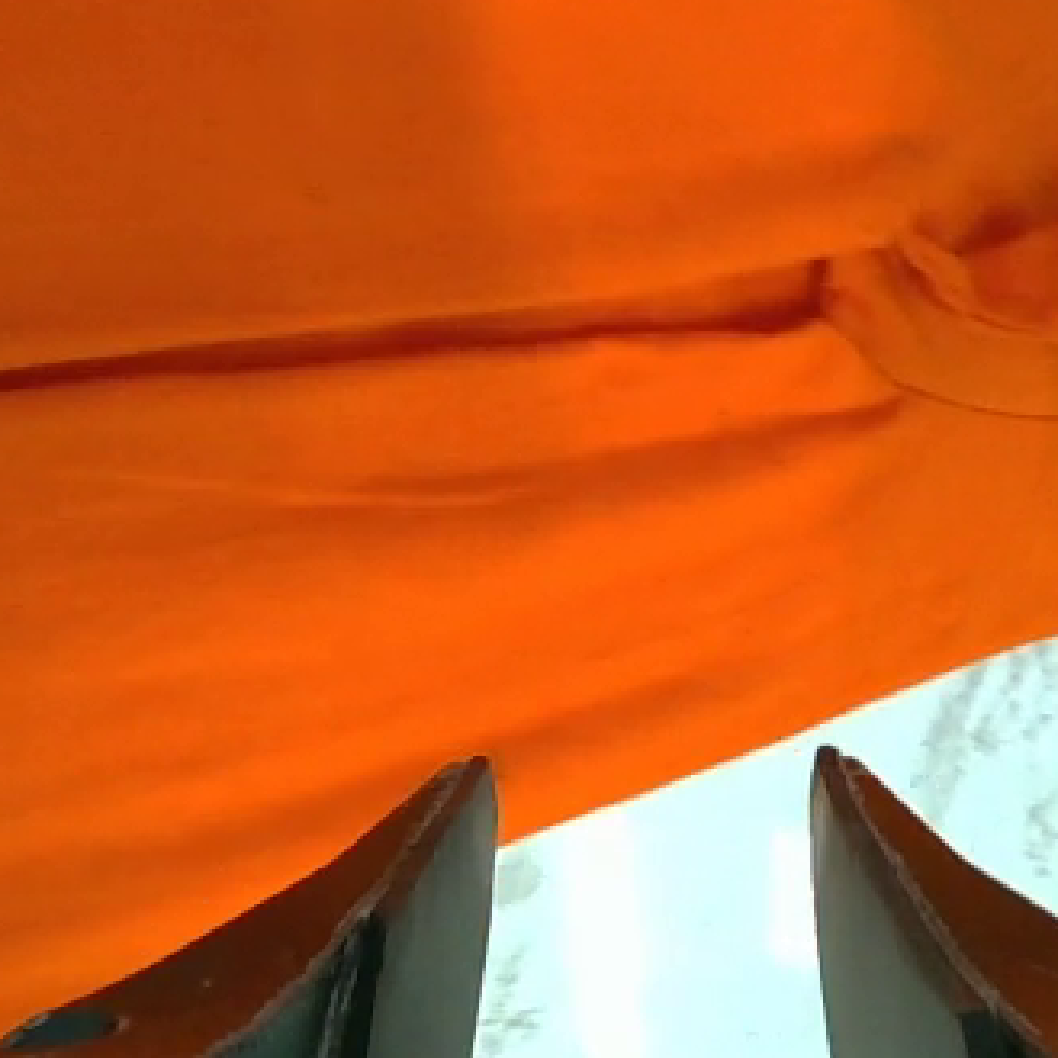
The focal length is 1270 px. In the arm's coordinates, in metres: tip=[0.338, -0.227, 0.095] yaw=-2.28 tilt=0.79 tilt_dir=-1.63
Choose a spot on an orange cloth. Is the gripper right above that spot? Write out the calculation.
Orange cloth: at (165, 435)
Going straight down, the gripper lands at: (342, 583)
Error right in the image ≈ -0.024 m
Error up in the image ≈ 0.029 m
Image right, in the arm's axes = (cos(yaw), sin(yaw)) = (cos(-2.28), sin(-2.28)) = (-0.651, -0.759)
Image up, in the arm's axes = (-sin(yaw), cos(yaw)) = (0.759, -0.651)
Move = error right × image right + error up × image up = -0.024 × (-0.651, -0.759) + 0.029 × (0.759, -0.651) = (0.038, -0.001) m
Goal = tip + move = (0.338, -0.227) + (0.038, -0.001) = (0.376, -0.228) m
Length of the move = √(0.038² + (-0.001)²) = 0.038 m
Lined up (within 0.02 m)? 0.038 ≥ 0.02, so no
